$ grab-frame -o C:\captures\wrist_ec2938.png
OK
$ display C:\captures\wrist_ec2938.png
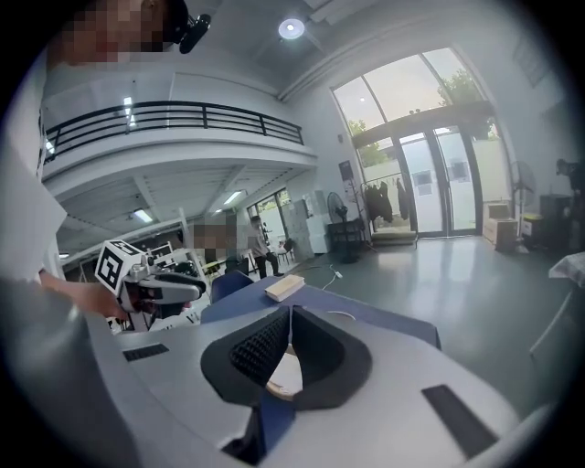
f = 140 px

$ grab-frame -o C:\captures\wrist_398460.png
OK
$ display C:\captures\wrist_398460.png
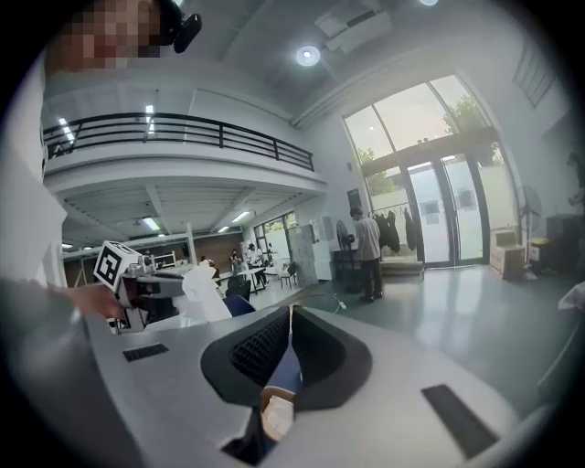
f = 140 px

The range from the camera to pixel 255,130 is 2.74 m.
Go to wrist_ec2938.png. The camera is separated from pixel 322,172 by 3.49 m.
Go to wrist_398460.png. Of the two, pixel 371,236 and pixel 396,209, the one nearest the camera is pixel 371,236.
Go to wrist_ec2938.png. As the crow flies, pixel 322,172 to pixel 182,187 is 3.59 m.
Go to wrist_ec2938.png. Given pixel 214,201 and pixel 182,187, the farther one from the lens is pixel 214,201.
